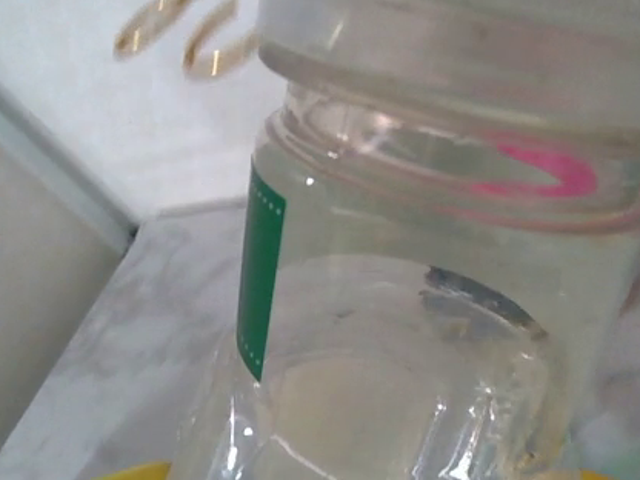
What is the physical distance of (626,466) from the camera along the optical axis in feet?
1.11

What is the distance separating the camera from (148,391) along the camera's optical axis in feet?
2.03

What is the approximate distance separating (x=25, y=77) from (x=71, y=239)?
0.23 m

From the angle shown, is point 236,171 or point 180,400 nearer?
point 180,400

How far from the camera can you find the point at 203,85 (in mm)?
640

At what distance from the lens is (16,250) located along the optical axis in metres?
0.81

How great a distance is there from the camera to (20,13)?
2.134 ft

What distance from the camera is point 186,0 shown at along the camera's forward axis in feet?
1.83

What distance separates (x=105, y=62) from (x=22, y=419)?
41.6cm

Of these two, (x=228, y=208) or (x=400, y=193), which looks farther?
(x=228, y=208)

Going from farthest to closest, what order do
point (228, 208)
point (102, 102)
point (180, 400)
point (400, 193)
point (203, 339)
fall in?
point (228, 208), point (102, 102), point (203, 339), point (180, 400), point (400, 193)

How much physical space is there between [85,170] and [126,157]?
9.6cm

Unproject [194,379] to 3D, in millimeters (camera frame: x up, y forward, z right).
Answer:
(-137, 594, -122)

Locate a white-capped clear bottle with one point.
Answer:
(396, 382)

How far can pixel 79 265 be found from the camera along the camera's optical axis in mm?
878

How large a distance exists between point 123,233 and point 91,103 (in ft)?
0.78

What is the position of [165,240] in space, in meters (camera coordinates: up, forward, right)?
(-0.002, 0.812, -0.203)

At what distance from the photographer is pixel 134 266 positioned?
0.81 metres
